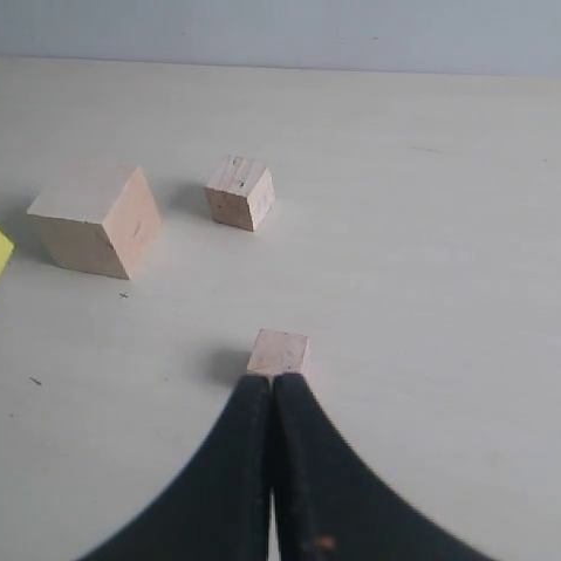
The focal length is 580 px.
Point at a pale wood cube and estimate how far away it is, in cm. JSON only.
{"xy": [97, 220], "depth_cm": 49.8}
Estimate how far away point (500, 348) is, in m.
0.458
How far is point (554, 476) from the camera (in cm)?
39.3
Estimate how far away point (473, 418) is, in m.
0.426
